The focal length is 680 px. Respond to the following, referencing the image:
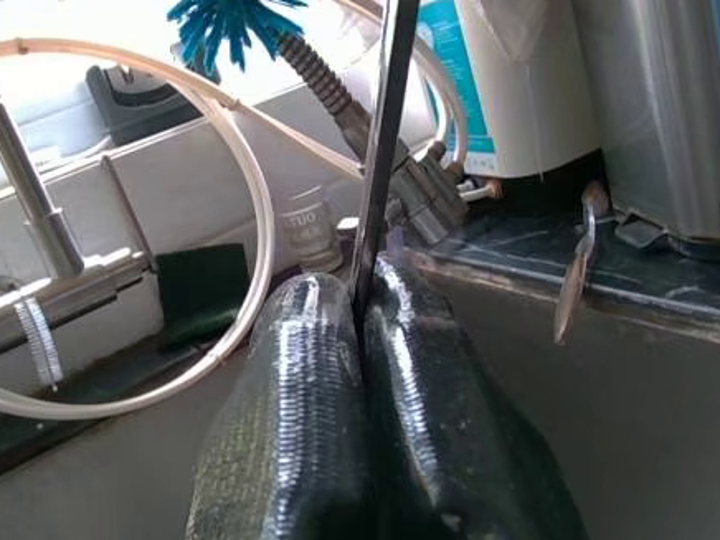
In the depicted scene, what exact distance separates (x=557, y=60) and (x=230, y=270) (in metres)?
0.24

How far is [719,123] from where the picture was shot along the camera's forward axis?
0.30m

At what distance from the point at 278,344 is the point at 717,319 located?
0.857ft

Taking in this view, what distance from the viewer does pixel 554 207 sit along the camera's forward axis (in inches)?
17.27

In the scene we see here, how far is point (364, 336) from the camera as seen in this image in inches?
3.30

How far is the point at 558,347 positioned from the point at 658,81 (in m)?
0.14

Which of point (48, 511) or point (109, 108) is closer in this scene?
point (48, 511)

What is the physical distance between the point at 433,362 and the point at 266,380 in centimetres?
1.8

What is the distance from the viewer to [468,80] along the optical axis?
417 millimetres

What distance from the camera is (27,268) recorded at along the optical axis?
1.313 ft

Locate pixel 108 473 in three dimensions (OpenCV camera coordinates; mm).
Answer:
(-153, 123, 390)

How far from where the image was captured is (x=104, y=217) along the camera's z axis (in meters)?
0.40

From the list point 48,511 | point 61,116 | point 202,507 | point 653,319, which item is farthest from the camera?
point 61,116

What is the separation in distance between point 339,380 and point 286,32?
0.774 ft

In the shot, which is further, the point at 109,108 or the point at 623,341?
the point at 109,108

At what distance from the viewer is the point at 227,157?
456 millimetres

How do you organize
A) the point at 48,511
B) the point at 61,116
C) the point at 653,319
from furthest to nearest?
the point at 61,116 → the point at 48,511 → the point at 653,319

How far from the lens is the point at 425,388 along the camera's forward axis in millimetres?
67

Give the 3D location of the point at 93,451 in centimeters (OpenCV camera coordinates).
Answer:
(-15.9, 10.9, 38.3)

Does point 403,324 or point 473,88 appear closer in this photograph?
point 403,324

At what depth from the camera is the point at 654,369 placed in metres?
0.32

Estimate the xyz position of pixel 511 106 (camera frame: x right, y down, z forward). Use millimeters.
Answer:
(91, -99, 407)

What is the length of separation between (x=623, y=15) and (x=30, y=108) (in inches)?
14.60
